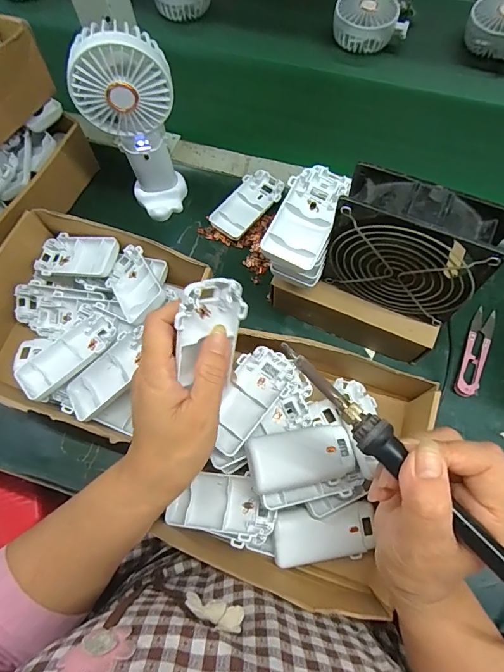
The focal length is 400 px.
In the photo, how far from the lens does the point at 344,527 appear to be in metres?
0.34

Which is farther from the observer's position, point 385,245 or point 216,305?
point 385,245

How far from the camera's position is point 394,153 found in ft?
2.00

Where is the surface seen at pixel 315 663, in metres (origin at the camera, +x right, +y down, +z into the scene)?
(0.039, 0.199, 0.240)

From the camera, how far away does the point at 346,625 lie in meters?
0.30

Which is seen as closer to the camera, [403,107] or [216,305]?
[216,305]

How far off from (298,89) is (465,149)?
0.893 ft

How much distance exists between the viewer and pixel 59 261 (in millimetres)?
436

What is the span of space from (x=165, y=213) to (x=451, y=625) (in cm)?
46.3

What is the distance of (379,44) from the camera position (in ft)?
1.87

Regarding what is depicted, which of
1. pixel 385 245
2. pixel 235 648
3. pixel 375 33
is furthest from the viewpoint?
pixel 375 33

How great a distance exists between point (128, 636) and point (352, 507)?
194 millimetres

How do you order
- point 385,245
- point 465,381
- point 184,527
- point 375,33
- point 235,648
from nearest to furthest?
point 235,648 < point 385,245 < point 184,527 < point 465,381 < point 375,33

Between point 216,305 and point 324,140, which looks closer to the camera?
point 216,305

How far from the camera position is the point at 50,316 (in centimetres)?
41.3

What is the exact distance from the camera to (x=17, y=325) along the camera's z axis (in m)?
0.43

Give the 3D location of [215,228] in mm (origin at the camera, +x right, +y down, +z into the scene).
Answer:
(-43, -126, 465)

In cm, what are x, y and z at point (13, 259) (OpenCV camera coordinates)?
(-24.3, -7.8, 40.3)

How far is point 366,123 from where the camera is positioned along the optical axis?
1.952ft

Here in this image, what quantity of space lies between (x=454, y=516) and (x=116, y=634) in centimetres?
20.2

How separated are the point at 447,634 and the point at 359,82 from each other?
0.64 m

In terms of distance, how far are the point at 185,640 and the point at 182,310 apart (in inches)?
7.76

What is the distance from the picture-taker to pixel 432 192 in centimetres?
27.8
